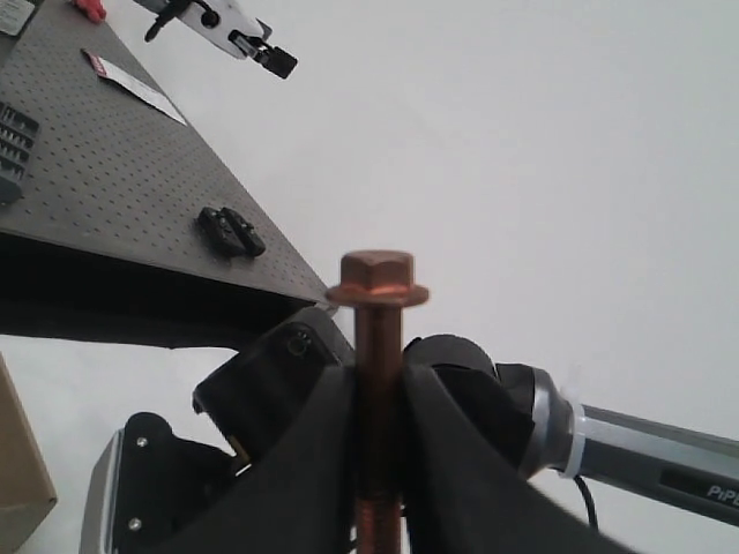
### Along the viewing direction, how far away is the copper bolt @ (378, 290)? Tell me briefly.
10.1 centimetres, roughly.

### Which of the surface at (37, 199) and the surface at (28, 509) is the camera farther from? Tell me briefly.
It would be the surface at (37, 199).

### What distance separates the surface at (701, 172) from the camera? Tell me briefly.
Looks like 70.4 centimetres.

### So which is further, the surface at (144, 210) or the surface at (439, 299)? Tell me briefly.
It would be the surface at (439, 299).

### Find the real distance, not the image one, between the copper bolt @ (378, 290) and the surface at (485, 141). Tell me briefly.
Roughly 80.4 centimetres in a straight line.

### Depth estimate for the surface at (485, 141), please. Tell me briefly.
Roughly 86.7 centimetres.

